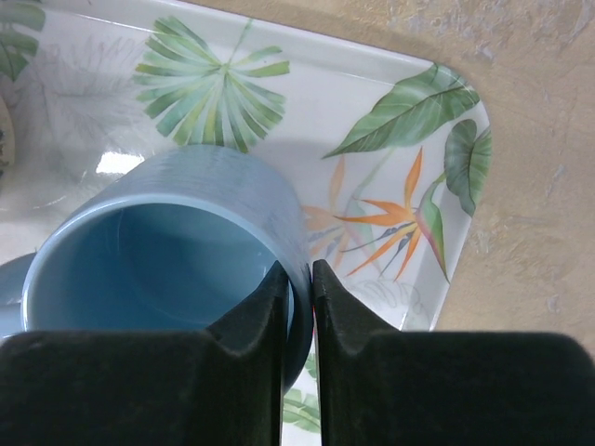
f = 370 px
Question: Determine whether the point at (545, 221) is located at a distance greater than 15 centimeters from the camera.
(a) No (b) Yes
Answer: b

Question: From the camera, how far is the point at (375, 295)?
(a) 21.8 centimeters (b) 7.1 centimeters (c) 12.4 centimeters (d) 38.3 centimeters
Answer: a

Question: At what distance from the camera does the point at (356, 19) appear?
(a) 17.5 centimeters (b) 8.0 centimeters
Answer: a

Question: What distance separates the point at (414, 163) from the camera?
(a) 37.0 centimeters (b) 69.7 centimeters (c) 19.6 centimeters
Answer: c

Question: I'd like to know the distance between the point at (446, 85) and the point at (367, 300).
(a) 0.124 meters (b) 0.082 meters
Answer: a

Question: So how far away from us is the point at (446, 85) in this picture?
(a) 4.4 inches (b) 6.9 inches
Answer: b

